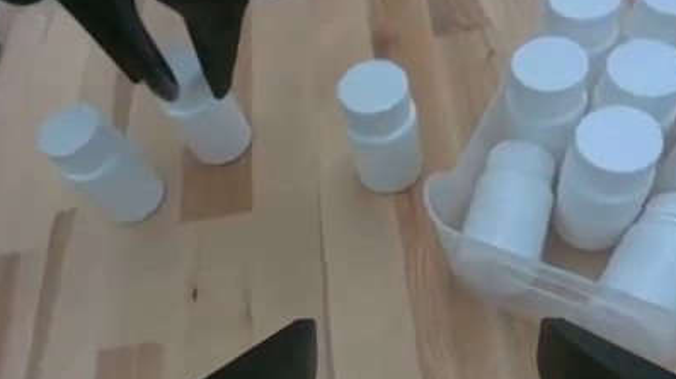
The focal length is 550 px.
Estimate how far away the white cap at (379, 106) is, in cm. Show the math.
Actual span ≈ 3.8 cm
Endpoints: (364, 63), (388, 132)
Apparent span = √((388 - 364)² + (132 - 63)²) = 73 px
Depth = focal length × actual span / apparent span = 550 × 3.8 / 73 = 28.6 cm
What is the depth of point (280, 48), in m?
0.399
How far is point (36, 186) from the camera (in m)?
0.373
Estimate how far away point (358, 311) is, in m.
0.296
